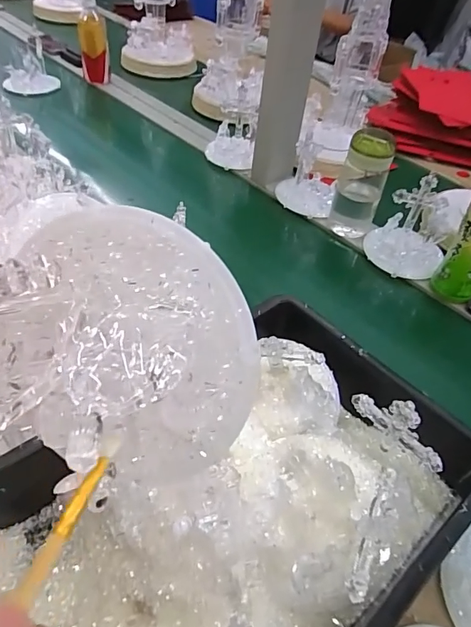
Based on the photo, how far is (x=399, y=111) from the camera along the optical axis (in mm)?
1101

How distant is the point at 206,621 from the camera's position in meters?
0.313

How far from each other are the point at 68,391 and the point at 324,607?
0.278 m

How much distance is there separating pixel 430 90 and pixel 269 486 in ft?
3.507

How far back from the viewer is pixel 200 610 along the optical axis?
315 millimetres

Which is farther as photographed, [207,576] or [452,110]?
[452,110]

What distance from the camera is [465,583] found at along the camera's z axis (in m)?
0.385

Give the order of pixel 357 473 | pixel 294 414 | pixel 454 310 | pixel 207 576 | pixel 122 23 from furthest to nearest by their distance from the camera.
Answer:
pixel 122 23 > pixel 454 310 > pixel 294 414 > pixel 357 473 > pixel 207 576

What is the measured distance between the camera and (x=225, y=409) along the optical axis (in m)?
0.193

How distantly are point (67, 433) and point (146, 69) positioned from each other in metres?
1.302

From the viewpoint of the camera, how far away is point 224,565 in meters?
0.312

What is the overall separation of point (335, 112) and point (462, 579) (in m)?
0.873

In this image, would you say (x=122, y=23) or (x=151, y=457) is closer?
(x=151, y=457)

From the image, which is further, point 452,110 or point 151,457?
point 452,110

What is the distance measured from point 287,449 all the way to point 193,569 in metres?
0.122

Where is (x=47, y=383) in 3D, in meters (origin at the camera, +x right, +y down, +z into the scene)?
(-0.085, 0.031, 0.199)

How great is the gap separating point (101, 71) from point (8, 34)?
0.606 m

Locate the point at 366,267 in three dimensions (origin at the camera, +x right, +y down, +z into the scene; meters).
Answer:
(0.226, -0.079, 0.769)

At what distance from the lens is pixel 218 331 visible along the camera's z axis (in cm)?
18.7

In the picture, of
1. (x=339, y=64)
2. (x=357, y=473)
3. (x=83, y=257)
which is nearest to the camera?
(x=83, y=257)

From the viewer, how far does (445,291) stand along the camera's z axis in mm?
663

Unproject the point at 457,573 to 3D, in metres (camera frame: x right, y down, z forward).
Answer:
(0.195, 0.229, 0.391)

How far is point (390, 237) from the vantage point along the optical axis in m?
0.743
